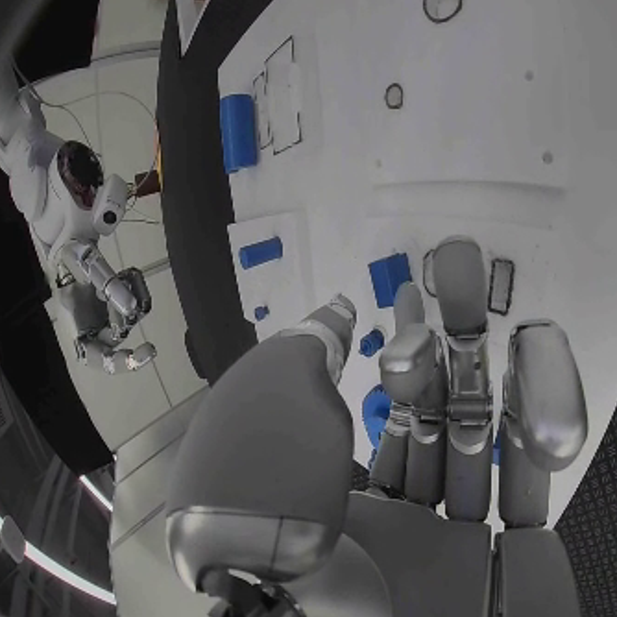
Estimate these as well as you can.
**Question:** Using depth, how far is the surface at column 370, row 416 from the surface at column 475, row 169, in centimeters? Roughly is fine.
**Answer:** 16

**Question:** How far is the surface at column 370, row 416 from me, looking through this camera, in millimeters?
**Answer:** 188

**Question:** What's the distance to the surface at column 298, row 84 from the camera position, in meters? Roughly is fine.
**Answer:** 0.16

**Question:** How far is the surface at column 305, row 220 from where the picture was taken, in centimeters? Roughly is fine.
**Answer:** 21

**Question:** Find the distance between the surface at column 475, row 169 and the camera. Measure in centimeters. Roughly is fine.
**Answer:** 9

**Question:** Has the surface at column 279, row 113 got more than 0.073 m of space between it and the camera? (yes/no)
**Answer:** Yes

